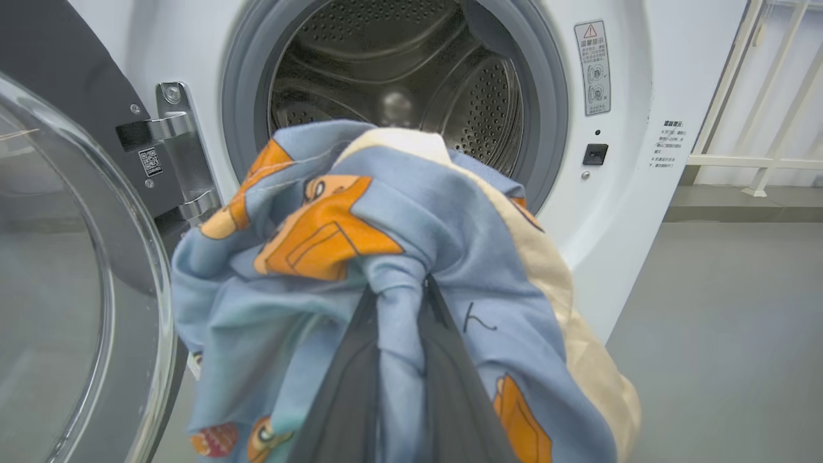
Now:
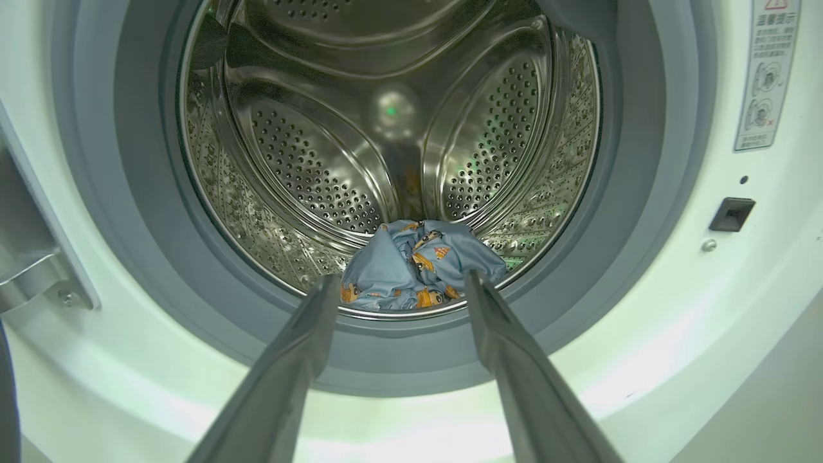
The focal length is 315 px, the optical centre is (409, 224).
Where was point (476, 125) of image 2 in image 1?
[461, 114]
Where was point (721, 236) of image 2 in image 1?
[592, 168]
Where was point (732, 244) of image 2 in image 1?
[600, 173]
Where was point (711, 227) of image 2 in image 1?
[584, 163]
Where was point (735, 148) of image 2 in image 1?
[586, 113]
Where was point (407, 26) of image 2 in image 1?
[402, 43]
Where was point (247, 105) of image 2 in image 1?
[284, 107]
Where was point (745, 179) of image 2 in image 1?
[598, 132]
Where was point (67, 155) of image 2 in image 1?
[228, 132]
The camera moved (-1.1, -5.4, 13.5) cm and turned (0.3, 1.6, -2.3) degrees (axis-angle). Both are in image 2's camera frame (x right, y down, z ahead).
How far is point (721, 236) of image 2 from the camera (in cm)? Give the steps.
In image 1: (592, 168)
Lens distortion: too large to triangulate
Depth by eye ~ 18.1 cm
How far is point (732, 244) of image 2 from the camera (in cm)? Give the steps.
In image 1: (600, 173)
Lens distortion: too large to triangulate
Depth by eye ~ 18.4 cm
